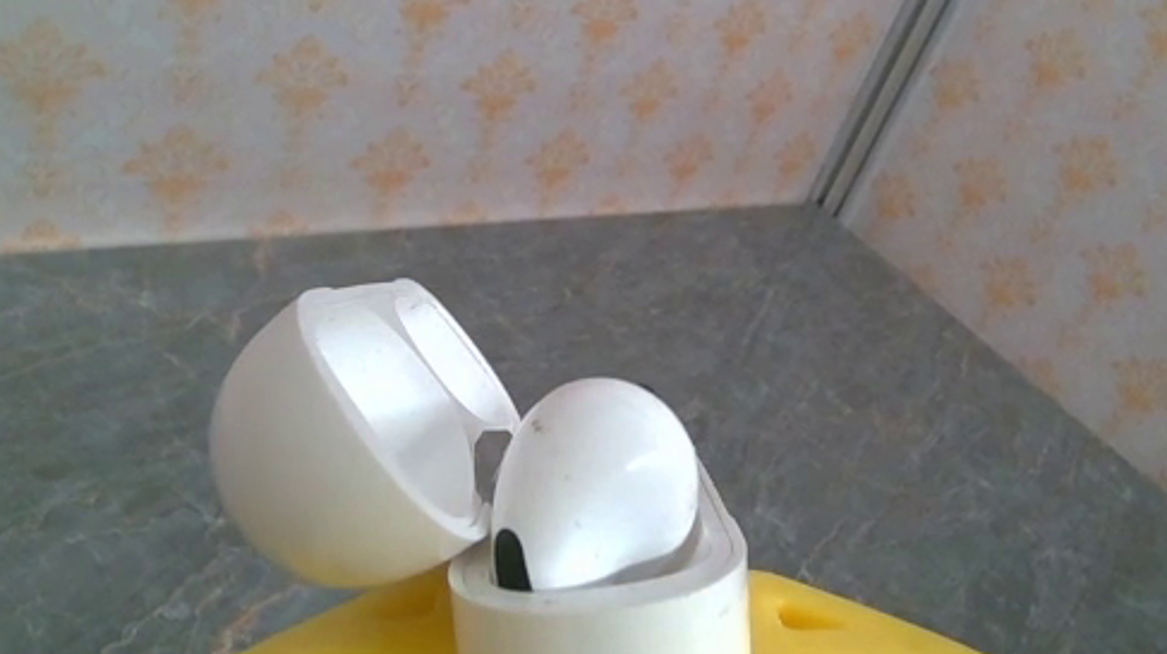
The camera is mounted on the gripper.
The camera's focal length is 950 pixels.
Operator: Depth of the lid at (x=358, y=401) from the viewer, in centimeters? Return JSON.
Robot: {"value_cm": 6.0}
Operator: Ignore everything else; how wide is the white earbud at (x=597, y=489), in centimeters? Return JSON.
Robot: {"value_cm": 1.4}
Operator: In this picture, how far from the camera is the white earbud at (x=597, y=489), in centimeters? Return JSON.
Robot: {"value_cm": 6.3}
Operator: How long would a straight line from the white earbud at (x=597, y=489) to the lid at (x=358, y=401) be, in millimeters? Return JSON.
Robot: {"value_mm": 17}
